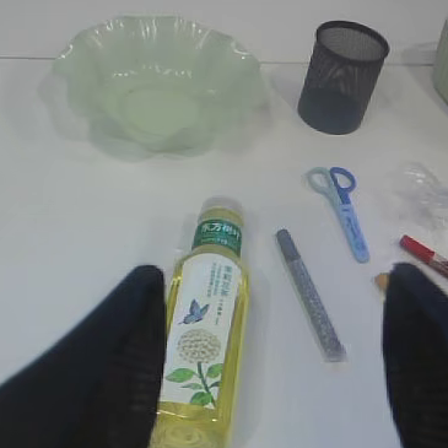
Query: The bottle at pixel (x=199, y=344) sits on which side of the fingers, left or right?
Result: Left.
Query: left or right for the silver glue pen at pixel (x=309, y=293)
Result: Right.
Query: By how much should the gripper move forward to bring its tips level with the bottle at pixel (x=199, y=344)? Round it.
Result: Approx. 9 inches.
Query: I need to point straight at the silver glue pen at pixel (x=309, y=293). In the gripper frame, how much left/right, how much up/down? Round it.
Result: 1 inch to the right / 9 inches down.
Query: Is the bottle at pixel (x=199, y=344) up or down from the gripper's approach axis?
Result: Go down.
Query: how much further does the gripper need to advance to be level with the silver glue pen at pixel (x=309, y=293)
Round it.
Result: Approx. 13 inches.
